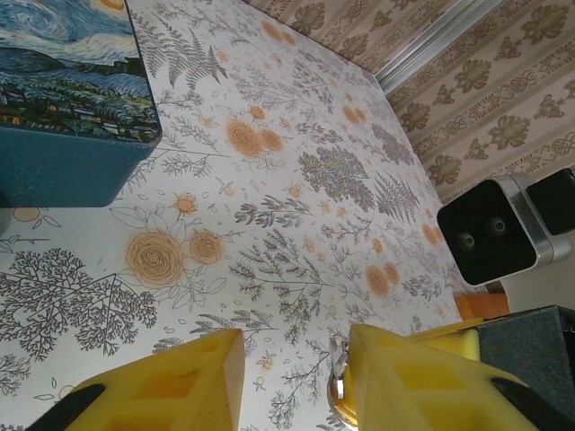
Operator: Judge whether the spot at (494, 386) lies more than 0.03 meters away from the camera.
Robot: Yes
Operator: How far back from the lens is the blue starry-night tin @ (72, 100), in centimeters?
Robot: Approx. 17 centimeters
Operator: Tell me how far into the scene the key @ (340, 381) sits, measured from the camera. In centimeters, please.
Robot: Approx. 10 centimeters
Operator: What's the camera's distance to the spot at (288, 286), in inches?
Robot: Approx. 12 inches
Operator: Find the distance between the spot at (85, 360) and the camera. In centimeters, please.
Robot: Approx. 18 centimeters
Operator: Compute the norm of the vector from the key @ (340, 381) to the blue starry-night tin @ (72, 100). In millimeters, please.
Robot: Approx. 170 millimeters
